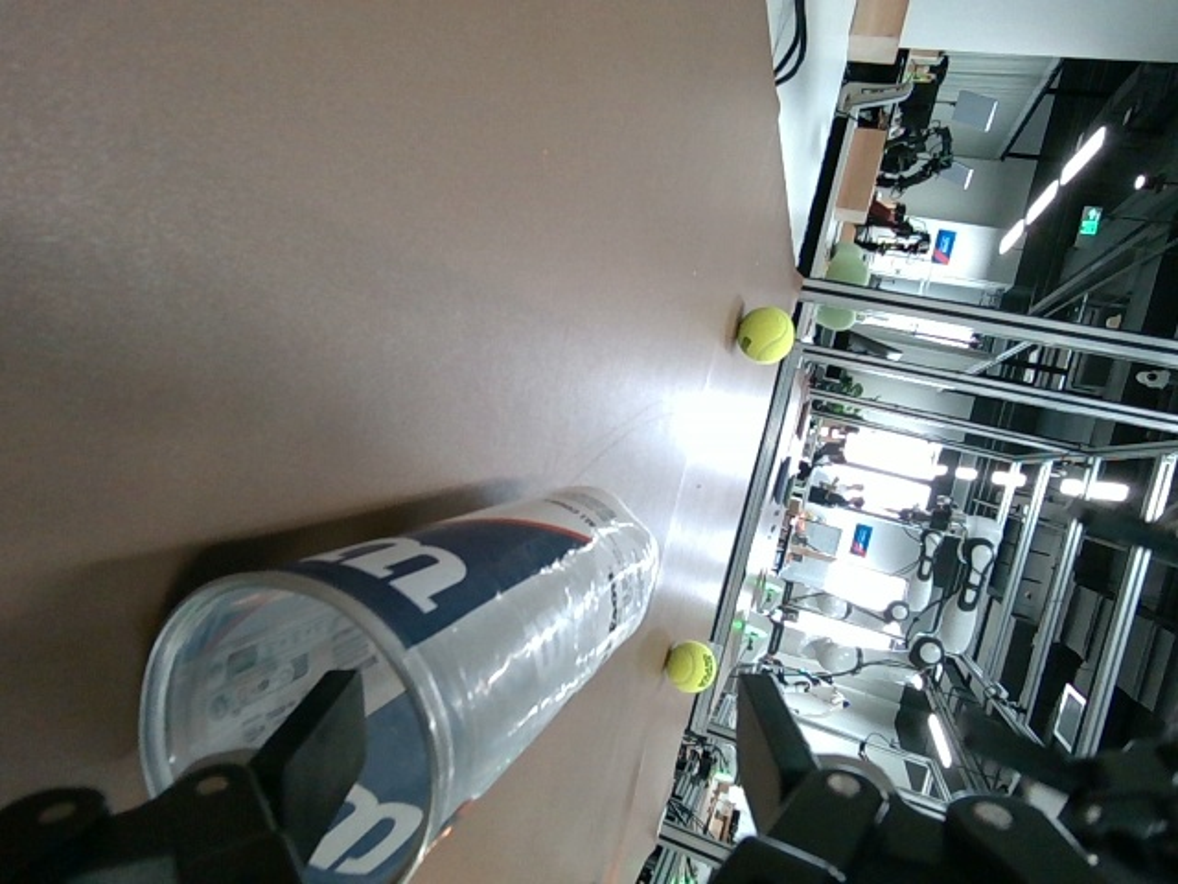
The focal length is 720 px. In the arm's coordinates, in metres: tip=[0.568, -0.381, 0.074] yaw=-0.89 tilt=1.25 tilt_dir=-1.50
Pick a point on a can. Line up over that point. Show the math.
Can: at (472, 621)
Where the gripper would land: (497, 700)
Offset right in the picture ≈ 0.009 m (as if seen from straight overhead; perspective puts the point's pixel left of the landing spot)
Offset up in the picture ≈ 0.016 m
Picture right, in the arm's axes = (cos(yaw), sin(yaw)) = (cos(-0.89), sin(-0.89)) = (0.629, -0.777)
Picture up, in the arm's axes = (-sin(yaw), cos(yaw)) = (0.777, 0.629)
Move = offset right × picture right + offset up × picture up = 0.009 × (0.629, -0.777) + 0.016 × (0.777, 0.629) = (0.018, 0.003) m
Target = tip + move = (0.568, -0.381) + (0.018, 0.003) = (0.586, -0.378) m
Distance to move = √(0.018² + 0.003²) = 0.018 m
Lined up to begin with (within 0.02 m)? 0.018 < 0.02, so yes
